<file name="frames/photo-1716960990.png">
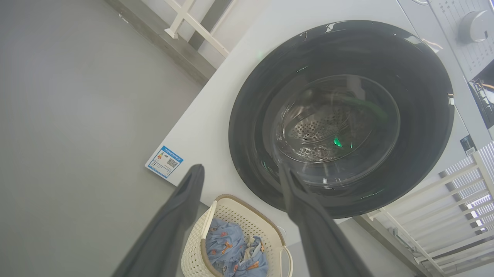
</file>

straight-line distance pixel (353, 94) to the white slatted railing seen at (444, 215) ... 205 centimetres
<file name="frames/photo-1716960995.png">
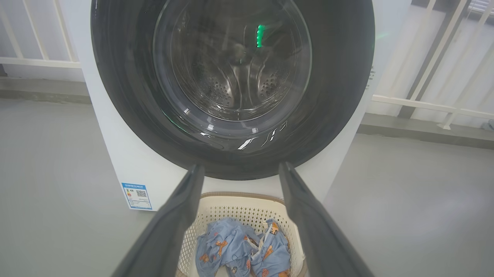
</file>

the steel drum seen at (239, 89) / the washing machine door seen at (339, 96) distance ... 20 centimetres
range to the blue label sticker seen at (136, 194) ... 52 centimetres
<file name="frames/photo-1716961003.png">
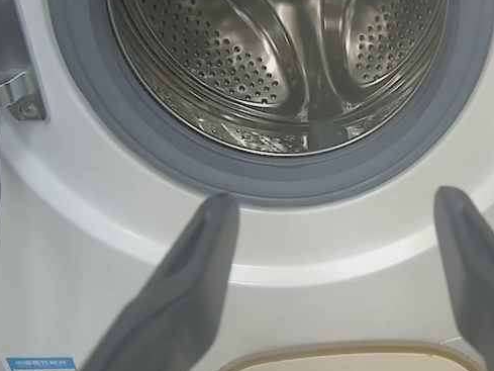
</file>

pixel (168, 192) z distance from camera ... 44 centimetres
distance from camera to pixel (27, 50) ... 37 centimetres
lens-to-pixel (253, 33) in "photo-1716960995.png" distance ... 35 centimetres
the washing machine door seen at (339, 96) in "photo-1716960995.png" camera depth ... 34 centimetres
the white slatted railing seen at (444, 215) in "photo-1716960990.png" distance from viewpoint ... 156 centimetres
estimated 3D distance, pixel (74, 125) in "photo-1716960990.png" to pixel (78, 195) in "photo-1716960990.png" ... 20 centimetres
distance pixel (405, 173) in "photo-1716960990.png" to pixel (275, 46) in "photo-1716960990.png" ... 41 centimetres
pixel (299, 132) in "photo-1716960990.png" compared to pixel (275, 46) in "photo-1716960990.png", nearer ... pixel (275, 46) in "photo-1716960990.png"
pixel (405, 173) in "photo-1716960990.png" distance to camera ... 43 centimetres
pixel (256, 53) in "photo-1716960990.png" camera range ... 36 centimetres
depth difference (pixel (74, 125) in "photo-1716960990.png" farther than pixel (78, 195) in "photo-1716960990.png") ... 9 centimetres
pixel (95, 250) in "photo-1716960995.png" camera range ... 46 centimetres
